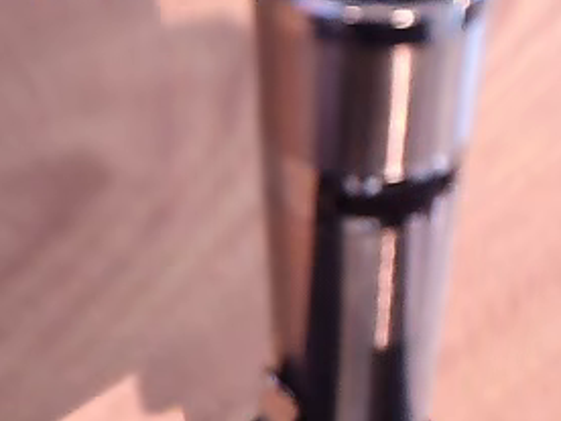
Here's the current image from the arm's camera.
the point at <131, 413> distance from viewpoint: 6.7 inches.
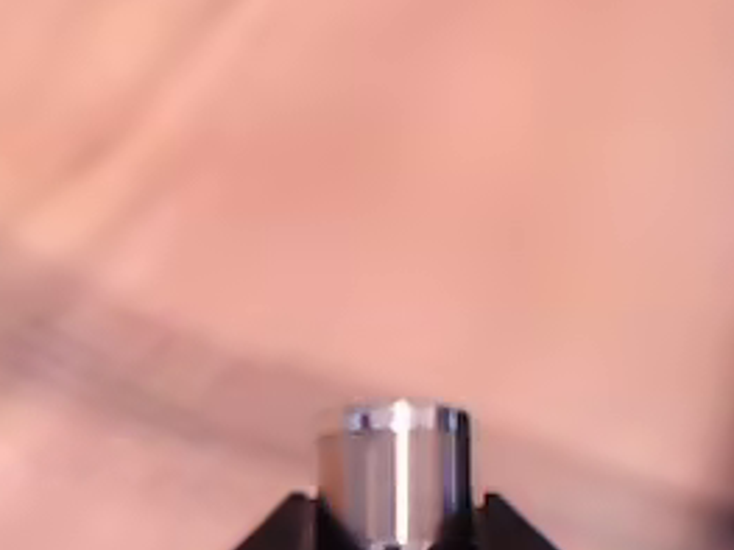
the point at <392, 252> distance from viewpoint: 8.8 inches.
